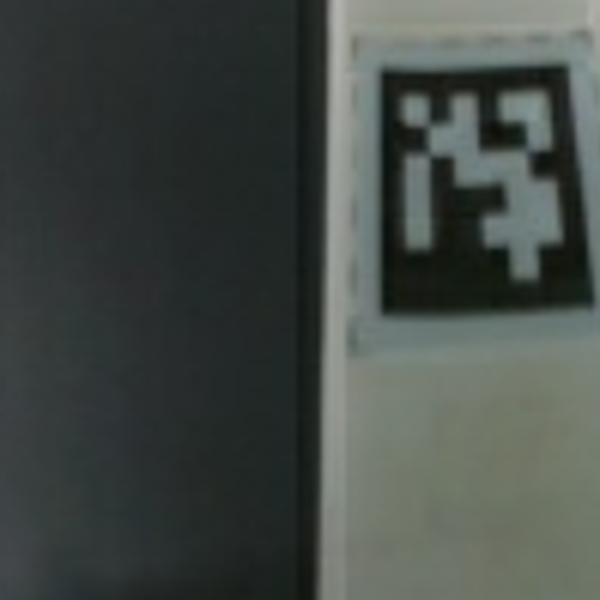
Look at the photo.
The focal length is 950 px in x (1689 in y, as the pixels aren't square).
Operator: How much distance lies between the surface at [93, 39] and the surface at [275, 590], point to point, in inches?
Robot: About 7 inches.
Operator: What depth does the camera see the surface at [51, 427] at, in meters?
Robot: Approximately 0.35 meters.
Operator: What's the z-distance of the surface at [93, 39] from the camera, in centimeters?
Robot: Roughly 27 centimeters.
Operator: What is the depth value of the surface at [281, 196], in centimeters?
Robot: Its depth is about 30 centimeters.
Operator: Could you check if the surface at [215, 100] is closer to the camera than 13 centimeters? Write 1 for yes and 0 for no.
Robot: 0
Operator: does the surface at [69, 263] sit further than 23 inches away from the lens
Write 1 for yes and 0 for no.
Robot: 0
